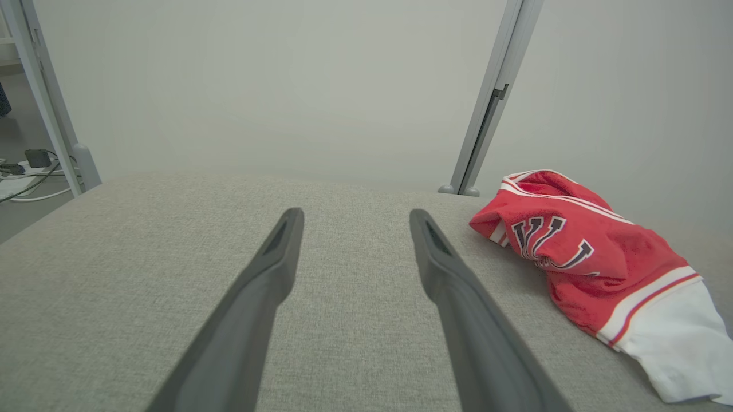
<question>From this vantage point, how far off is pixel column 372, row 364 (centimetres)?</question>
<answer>18.9cm.</answer>
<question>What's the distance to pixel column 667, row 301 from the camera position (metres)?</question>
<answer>0.235m or so.</answer>
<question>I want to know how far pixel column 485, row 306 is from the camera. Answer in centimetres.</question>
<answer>The depth is 6.5cm.</answer>
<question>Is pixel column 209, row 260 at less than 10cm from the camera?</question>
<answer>nope</answer>
